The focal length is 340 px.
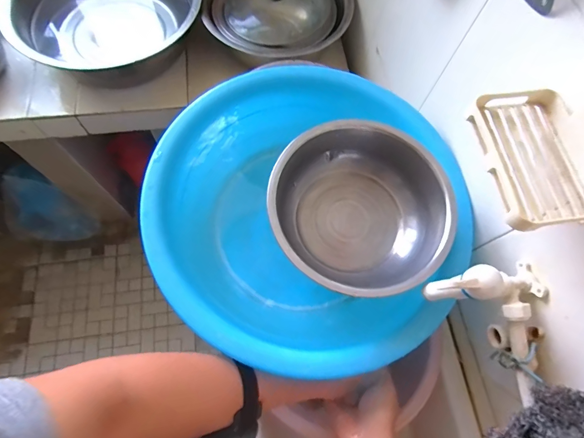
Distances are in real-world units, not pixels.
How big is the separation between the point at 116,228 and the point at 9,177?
0.386m

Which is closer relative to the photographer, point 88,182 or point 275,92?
point 275,92

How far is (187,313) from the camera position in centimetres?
37.4

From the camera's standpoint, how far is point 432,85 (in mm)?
532

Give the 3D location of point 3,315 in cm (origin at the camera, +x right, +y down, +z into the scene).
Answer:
(-102.6, 34.2, 118.8)

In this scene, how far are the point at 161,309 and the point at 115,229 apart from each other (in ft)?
1.216

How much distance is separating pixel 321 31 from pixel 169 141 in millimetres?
505

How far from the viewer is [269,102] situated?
1.746ft

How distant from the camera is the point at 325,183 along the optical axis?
1.596 ft

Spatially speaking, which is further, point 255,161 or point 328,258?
point 255,161

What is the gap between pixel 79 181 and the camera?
1147 millimetres

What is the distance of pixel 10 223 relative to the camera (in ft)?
4.095

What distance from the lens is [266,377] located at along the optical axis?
389 mm

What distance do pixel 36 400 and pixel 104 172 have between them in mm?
1088

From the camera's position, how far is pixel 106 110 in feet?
2.536

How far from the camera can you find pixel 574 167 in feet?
0.995

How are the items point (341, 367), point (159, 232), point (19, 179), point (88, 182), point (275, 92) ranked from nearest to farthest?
point (341, 367)
point (159, 232)
point (275, 92)
point (19, 179)
point (88, 182)

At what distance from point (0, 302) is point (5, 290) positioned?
0.153 ft

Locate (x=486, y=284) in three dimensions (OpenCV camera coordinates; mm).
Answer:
(179, 61, 320)

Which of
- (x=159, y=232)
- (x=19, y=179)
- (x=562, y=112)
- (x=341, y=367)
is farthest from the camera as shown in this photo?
(x=19, y=179)

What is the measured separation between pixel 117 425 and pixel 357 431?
0.915ft

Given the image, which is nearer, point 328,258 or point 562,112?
point 562,112

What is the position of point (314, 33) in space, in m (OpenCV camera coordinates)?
(0.049, -0.415, 0.763)
